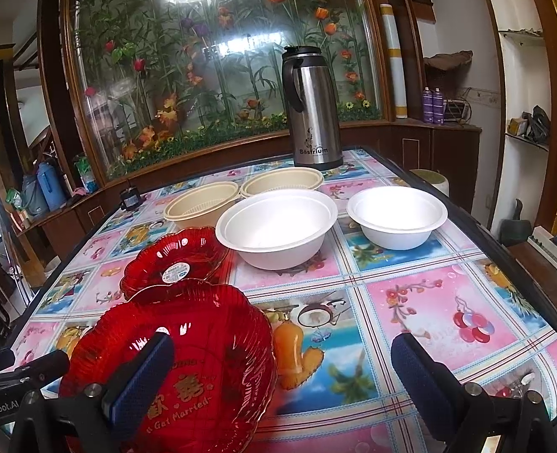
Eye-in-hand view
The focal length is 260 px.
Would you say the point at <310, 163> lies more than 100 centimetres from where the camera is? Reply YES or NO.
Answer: NO
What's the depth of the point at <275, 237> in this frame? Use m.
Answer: roughly 0.363 metres
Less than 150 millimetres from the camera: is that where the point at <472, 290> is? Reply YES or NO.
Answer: NO
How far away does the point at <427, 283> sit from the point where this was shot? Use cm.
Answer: roughly 24.0 centimetres
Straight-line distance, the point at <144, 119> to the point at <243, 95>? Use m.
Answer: roughly 0.597 metres
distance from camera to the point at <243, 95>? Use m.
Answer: roughly 1.328 metres
